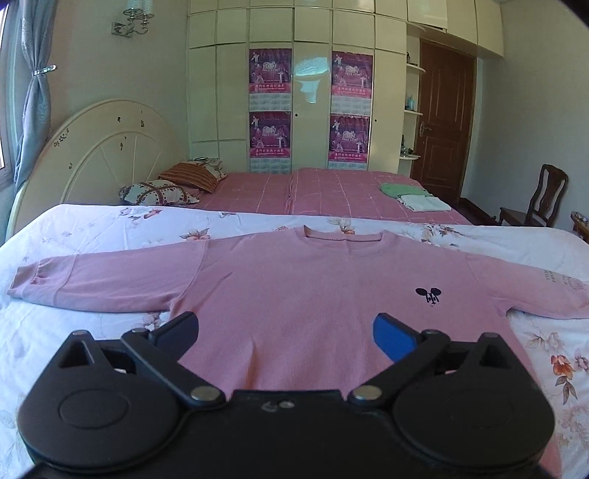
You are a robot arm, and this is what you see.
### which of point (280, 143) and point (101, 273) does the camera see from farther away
point (280, 143)

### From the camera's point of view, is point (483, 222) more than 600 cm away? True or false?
false

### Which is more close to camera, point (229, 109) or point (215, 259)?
point (215, 259)

